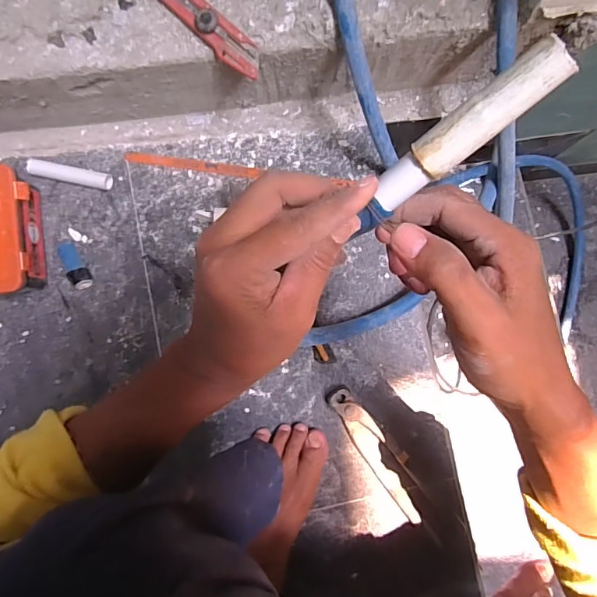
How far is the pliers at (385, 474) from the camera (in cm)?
55.5
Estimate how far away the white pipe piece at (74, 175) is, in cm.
56.8
